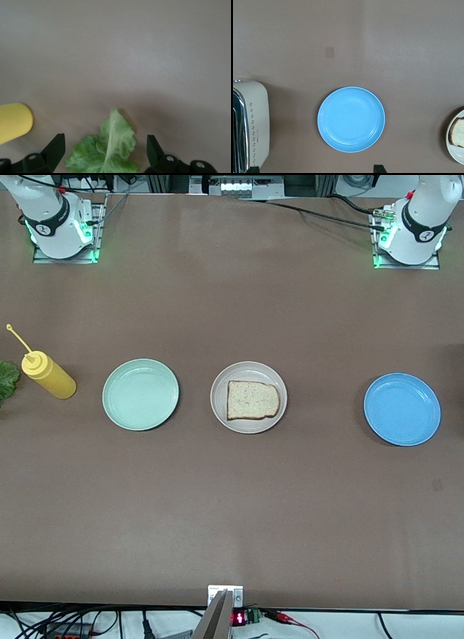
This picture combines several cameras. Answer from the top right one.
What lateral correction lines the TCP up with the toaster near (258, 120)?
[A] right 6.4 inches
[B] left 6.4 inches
B
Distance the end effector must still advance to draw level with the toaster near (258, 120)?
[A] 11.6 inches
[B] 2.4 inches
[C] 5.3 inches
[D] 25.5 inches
A
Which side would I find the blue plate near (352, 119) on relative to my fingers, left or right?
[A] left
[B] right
B
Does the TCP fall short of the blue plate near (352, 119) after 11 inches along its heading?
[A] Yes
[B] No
A
